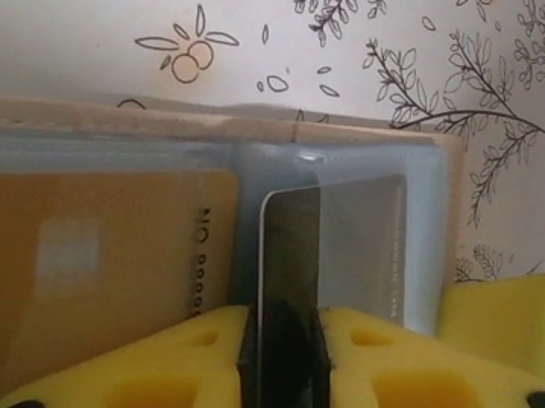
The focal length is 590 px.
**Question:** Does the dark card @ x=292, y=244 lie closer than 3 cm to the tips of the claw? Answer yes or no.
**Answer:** Yes

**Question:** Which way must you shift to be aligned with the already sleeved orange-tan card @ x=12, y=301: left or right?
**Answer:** Left

